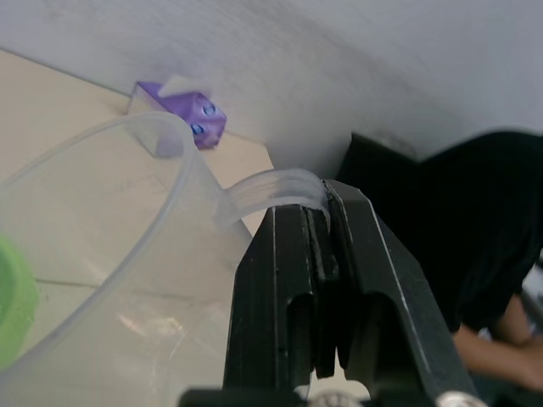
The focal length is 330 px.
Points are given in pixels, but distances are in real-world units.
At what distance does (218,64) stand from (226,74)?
0.95 inches

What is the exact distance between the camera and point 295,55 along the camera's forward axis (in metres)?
0.655

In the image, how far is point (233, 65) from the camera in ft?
2.060

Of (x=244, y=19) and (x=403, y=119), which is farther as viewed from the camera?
(x=403, y=119)

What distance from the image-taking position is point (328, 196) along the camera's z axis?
79 mm

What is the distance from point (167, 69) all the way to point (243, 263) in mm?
610

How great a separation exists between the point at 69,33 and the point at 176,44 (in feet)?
0.538

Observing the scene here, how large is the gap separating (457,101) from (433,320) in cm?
92.6

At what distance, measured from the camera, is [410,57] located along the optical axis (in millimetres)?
751

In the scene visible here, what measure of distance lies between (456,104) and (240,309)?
947 mm

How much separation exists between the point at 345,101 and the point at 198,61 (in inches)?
13.76

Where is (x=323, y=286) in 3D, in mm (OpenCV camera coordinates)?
(10, 16, 62)

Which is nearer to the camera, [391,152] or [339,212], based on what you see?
[339,212]

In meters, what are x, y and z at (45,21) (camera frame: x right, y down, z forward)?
(-0.344, -0.272, 0.498)

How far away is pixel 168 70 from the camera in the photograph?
59.4cm

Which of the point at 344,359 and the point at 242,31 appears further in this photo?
the point at 242,31

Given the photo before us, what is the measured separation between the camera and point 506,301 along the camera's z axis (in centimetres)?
79.0

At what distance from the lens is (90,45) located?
53.4cm

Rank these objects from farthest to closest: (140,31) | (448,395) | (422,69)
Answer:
(422,69)
(140,31)
(448,395)

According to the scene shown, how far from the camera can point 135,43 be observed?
21.65 inches

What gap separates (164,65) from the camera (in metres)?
0.585

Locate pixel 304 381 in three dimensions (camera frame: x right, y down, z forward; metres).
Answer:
(0.006, 0.035, 0.063)

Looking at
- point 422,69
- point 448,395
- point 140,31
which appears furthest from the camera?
point 422,69
